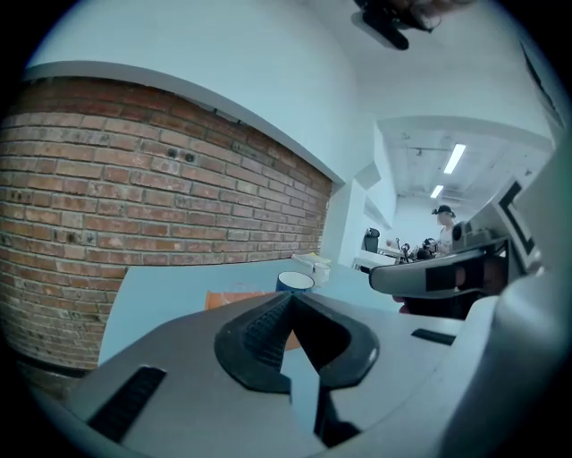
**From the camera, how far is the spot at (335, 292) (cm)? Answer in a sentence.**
The depth is 52.4 centimeters.

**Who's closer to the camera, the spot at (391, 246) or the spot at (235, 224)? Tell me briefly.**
Should be the spot at (235, 224).

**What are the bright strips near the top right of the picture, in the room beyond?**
They are ceiling lights.

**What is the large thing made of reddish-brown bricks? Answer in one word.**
Wall

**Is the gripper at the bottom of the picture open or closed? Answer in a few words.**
It looks partly open.

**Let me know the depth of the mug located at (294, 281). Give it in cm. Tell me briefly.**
About 25.3 centimeters.

